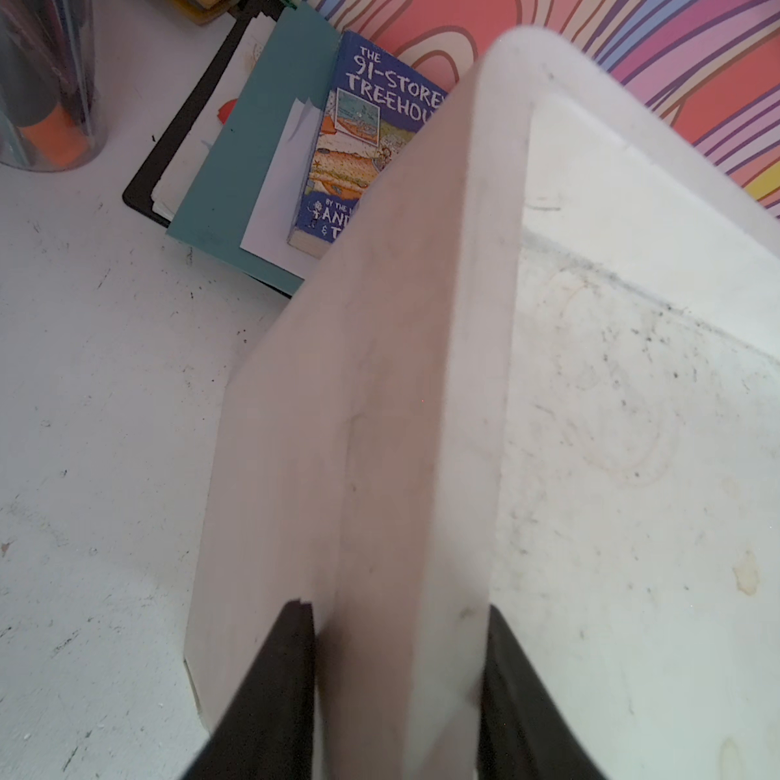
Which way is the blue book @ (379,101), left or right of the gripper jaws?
left

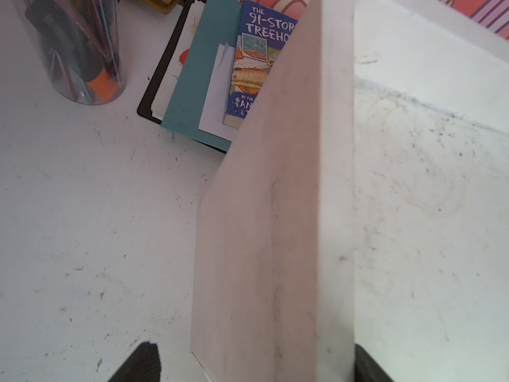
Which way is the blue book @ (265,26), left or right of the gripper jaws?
right

